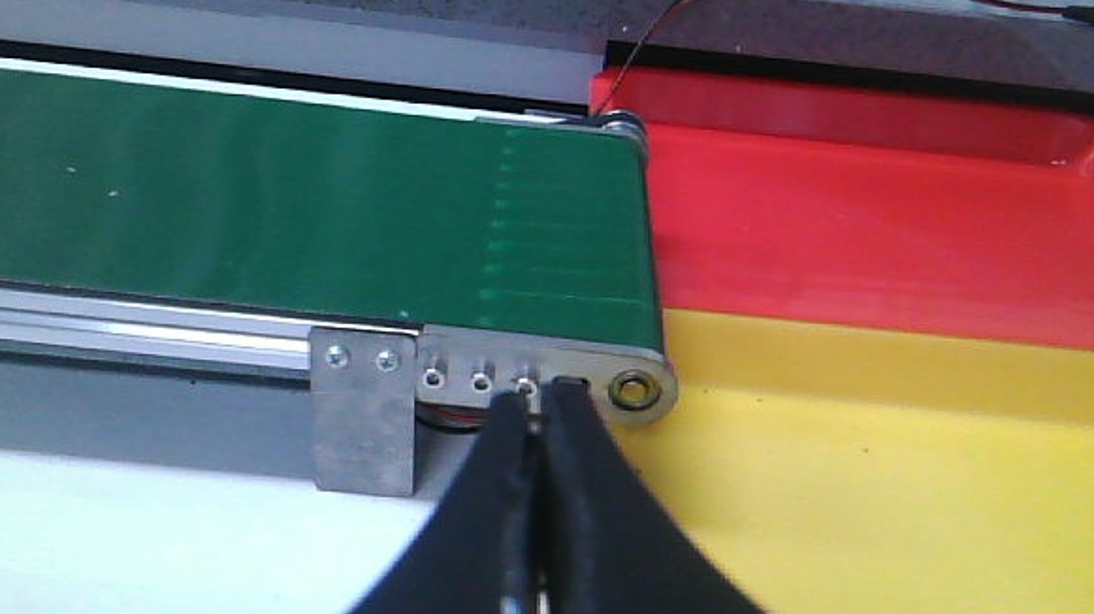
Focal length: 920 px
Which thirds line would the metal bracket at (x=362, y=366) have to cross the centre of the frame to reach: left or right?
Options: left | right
right

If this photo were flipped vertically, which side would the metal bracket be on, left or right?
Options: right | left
left

